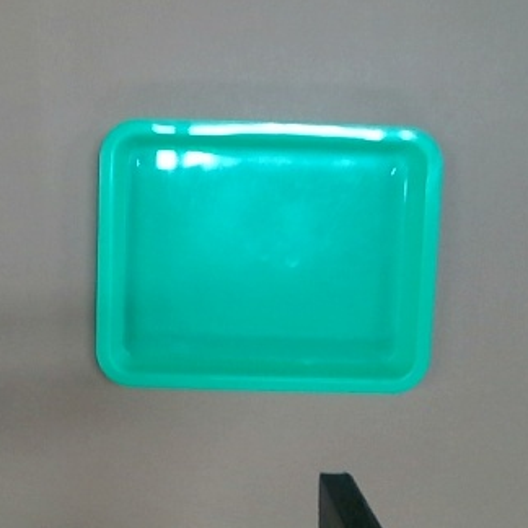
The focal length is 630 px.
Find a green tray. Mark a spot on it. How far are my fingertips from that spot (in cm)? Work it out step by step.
Where the fingertips would meet: pixel (133, 486), depth ≈ 16.4 cm
Green tray: pixel (266, 250), depth ≈ 64.2 cm
Ahead = object depth − fingertip depth = 64.2 − 16.4 = 47.8 cm
Right of the fingertips ≈ 10.4 cm
Down from the fingertips ≈ -6.6 cm
Distance = √(ahead² + right² + down²) = √(47.8² + 10.4² + (-6.6)²) = 49.4 cm
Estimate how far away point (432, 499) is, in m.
0.67
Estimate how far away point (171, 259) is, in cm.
64.4
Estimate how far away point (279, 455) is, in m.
0.66
